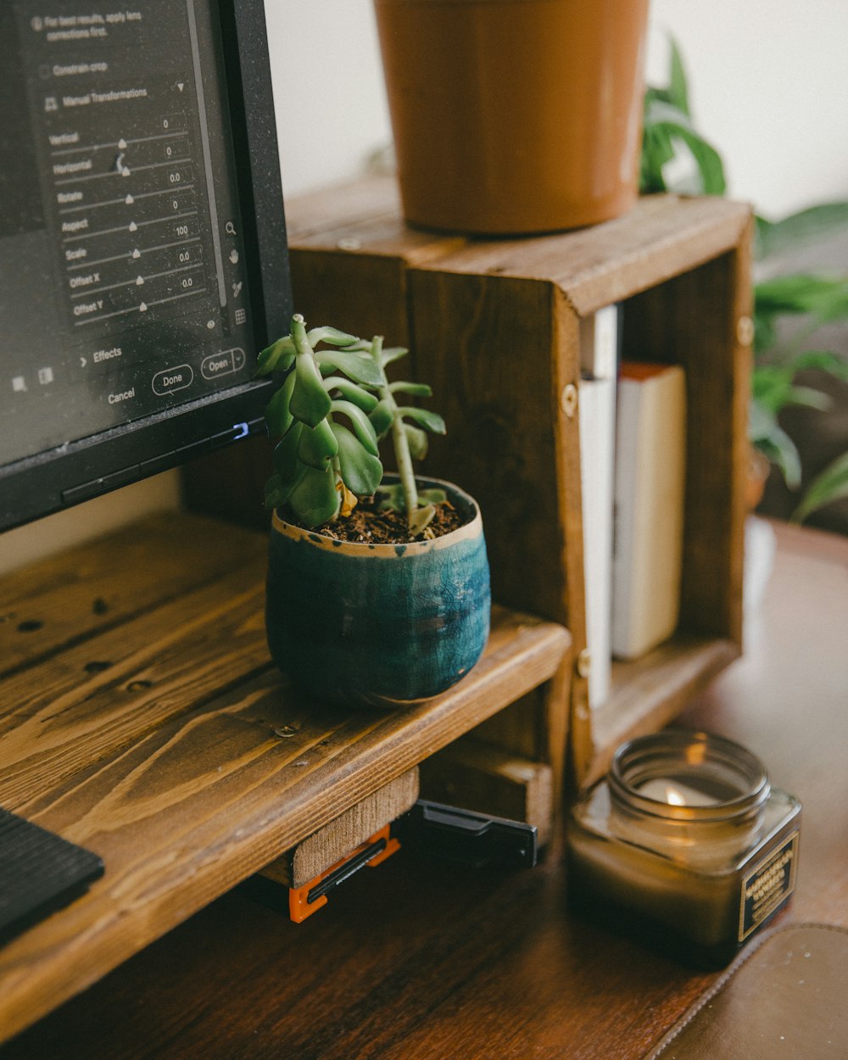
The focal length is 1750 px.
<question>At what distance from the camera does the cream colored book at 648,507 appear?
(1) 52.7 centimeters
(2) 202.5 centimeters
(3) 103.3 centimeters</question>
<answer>(3)</answer>
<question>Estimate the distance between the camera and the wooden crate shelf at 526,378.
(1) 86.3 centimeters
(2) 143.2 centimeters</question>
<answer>(1)</answer>
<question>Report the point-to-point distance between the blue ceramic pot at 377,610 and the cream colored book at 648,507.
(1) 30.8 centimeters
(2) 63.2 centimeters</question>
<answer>(1)</answer>
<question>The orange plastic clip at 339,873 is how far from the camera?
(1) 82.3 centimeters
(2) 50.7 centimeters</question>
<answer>(1)</answer>
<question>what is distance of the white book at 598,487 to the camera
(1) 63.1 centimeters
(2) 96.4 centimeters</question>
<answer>(2)</answer>
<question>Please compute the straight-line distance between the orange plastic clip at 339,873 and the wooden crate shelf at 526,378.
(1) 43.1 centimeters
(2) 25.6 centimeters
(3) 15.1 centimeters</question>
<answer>(2)</answer>
